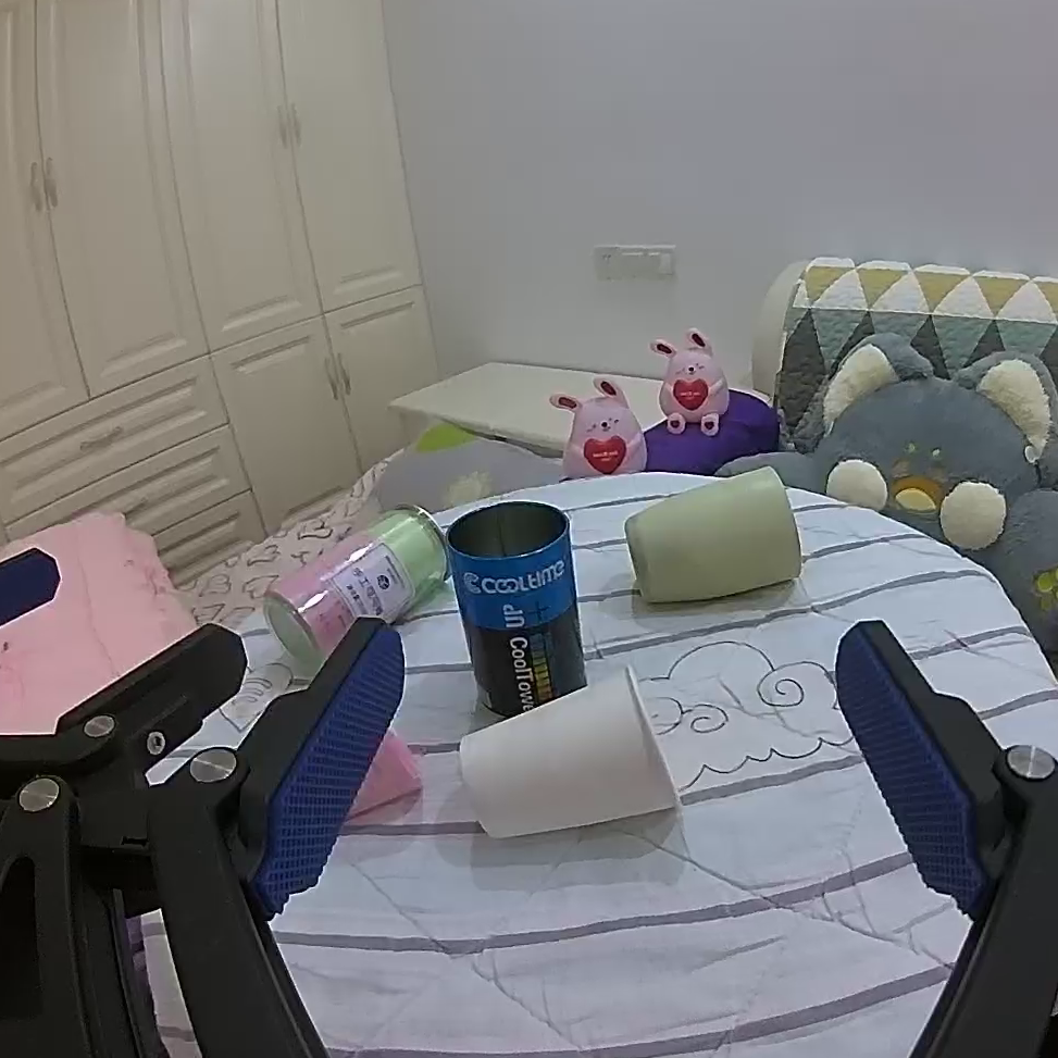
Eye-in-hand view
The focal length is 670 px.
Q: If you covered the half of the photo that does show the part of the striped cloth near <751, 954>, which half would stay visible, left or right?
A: left
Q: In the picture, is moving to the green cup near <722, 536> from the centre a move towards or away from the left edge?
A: away from
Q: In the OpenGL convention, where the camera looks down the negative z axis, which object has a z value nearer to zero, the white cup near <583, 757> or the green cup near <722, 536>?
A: the white cup
